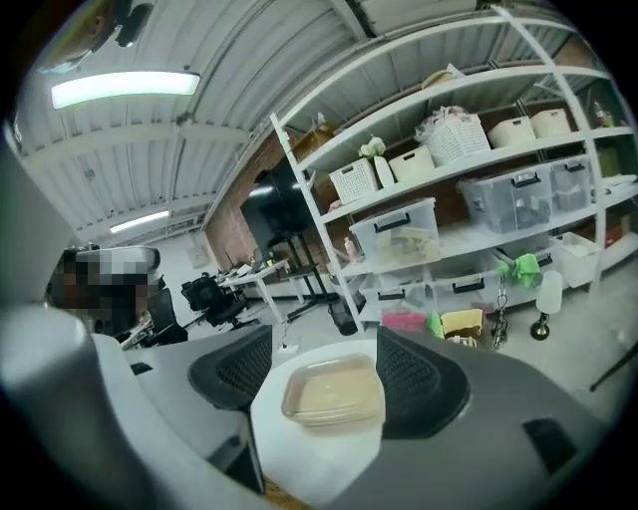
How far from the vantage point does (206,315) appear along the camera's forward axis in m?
1.681

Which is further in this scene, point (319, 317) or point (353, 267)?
point (319, 317)

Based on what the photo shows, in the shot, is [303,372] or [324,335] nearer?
[303,372]

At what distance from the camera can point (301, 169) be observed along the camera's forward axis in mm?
996

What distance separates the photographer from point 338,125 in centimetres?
120.6

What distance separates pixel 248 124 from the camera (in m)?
1.703

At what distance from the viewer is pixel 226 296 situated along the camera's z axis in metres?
2.202

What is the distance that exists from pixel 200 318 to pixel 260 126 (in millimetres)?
4593

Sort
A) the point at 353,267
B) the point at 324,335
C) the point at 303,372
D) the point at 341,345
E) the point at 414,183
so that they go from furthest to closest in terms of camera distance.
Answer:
the point at 324,335
the point at 353,267
the point at 414,183
the point at 341,345
the point at 303,372

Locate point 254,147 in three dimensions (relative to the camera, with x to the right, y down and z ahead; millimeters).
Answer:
(-963, -1589, 1868)

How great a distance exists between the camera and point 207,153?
1860 mm

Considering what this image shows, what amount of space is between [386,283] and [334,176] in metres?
0.908

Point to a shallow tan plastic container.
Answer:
(334, 391)

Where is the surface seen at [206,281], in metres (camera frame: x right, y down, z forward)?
(-1.771, 0.418, 2.037)

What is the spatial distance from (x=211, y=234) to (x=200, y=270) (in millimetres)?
1194

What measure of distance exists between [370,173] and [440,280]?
749 mm

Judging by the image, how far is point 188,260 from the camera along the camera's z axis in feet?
12.158

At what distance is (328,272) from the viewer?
6.588 feet
